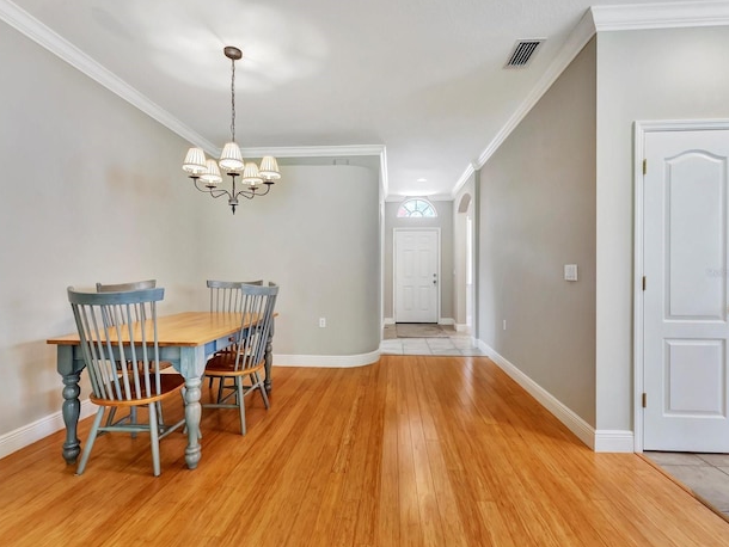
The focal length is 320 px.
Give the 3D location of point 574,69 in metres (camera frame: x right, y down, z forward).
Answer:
(1.49, -1.44, 2.24)

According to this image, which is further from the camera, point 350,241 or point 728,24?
point 350,241

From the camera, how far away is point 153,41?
2.24 m

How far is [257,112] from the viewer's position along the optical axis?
323 centimetres

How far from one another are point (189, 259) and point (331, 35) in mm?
2826

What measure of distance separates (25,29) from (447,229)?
630cm

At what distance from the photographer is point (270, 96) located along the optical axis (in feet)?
9.61

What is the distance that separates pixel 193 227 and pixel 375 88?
2.62 m

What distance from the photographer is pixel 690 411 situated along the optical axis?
1954 mm

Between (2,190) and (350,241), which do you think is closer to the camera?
(2,190)

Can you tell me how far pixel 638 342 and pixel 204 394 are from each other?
3.39 metres

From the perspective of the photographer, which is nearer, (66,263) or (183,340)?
(183,340)

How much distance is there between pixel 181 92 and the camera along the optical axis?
290 cm

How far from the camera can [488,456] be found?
1955 millimetres

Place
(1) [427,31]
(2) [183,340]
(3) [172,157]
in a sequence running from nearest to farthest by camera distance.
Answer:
(2) [183,340]
(1) [427,31]
(3) [172,157]

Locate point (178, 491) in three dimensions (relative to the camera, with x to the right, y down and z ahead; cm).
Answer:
(-95, 112, 166)

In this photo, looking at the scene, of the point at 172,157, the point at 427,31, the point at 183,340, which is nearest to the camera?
the point at 183,340

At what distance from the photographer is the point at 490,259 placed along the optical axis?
4176mm

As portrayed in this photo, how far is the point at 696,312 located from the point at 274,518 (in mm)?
2638

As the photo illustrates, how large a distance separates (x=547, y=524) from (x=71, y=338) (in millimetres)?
2623

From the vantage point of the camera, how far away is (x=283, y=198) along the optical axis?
394 cm

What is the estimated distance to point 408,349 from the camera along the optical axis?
473cm

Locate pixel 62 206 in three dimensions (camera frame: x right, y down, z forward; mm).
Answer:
(-2166, -488, 2335)
